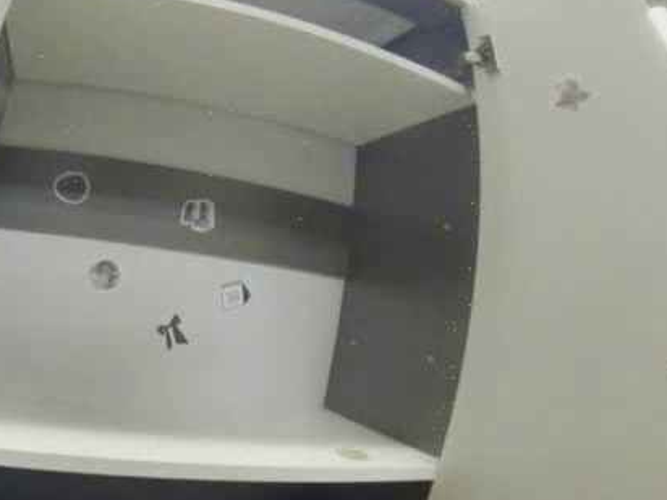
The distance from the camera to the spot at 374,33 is 87.7cm.
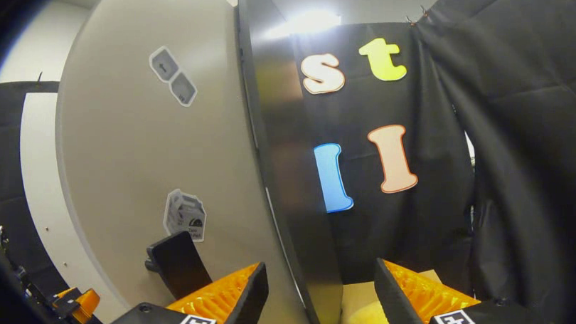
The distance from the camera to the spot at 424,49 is 89.7cm.
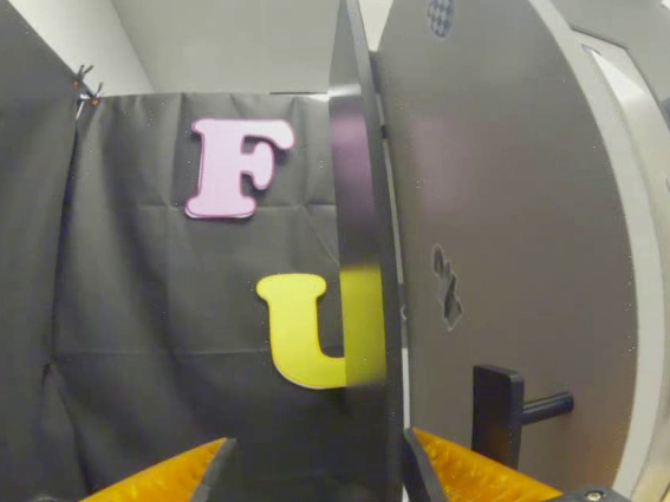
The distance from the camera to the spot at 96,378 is 104.1cm.
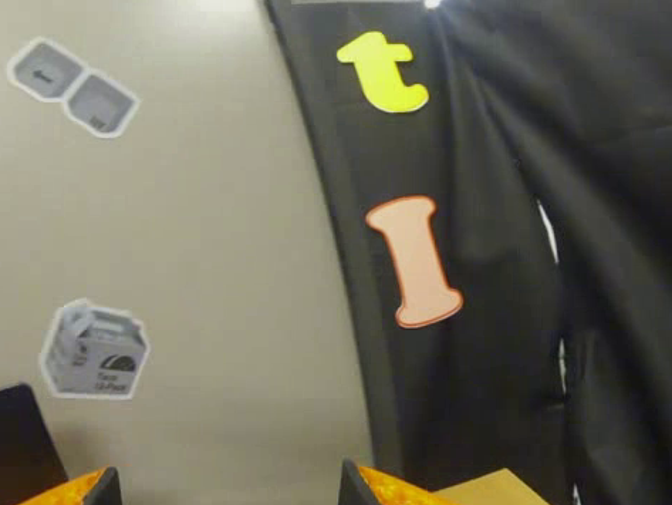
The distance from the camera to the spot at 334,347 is 27.1cm.
